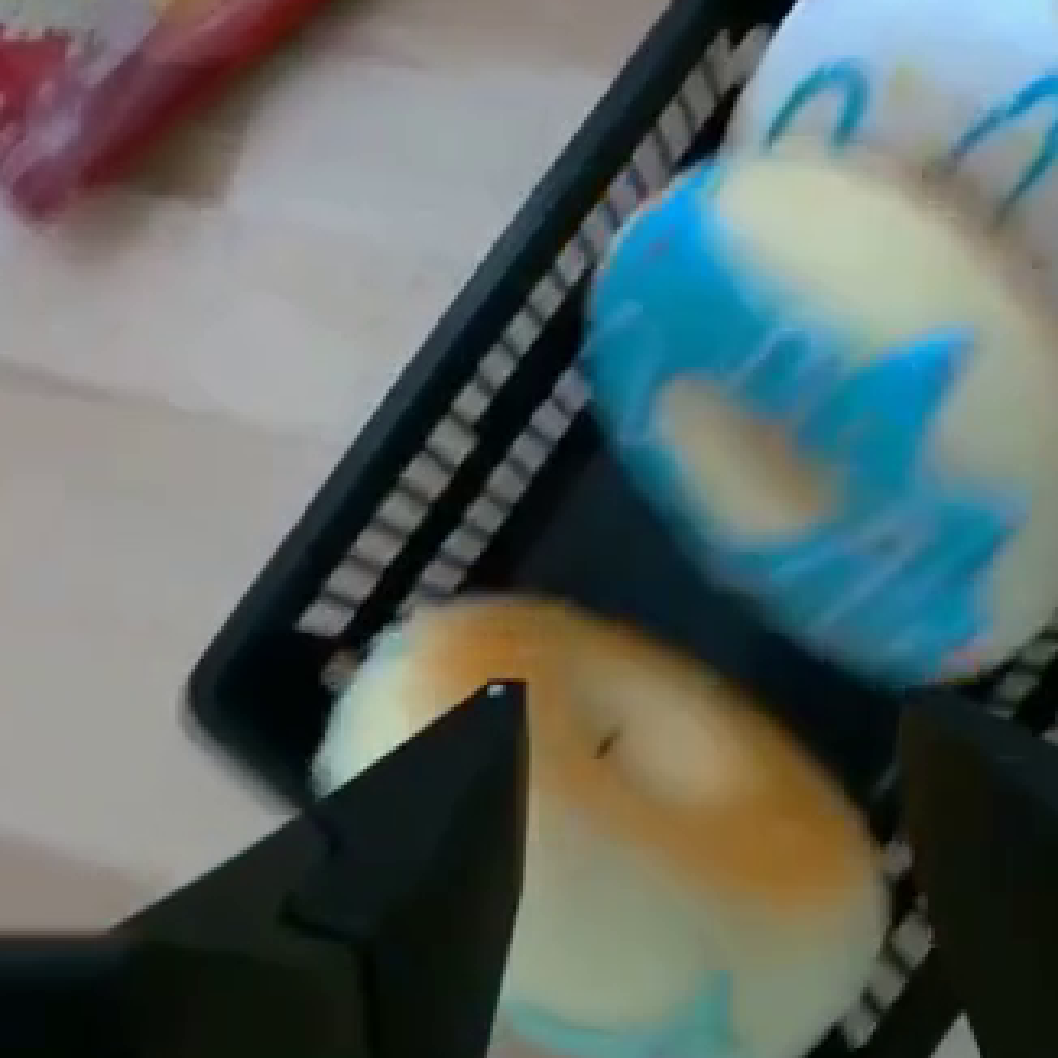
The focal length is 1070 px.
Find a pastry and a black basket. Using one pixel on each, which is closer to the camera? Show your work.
Pastry: pixel (650, 783), depth ≈ 13.8 cm
Black basket: pixel (391, 543), depth ≈ 17.2 cm
Comparison: 13.8 < 17.2
Closer: pastry
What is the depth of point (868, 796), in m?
0.194
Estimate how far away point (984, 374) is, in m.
0.127
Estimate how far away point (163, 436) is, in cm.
22.6
